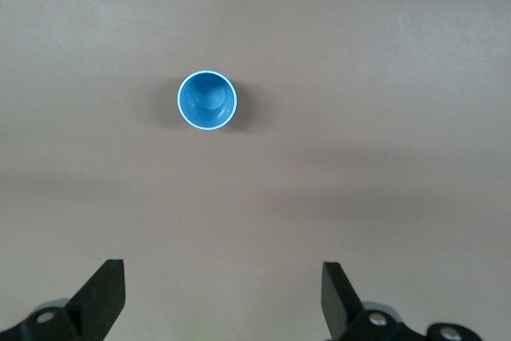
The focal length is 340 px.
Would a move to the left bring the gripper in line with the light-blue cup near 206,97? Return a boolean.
True
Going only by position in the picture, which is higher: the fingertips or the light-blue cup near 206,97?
The light-blue cup near 206,97.
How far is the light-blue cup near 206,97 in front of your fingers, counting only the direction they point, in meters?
0.40 m.
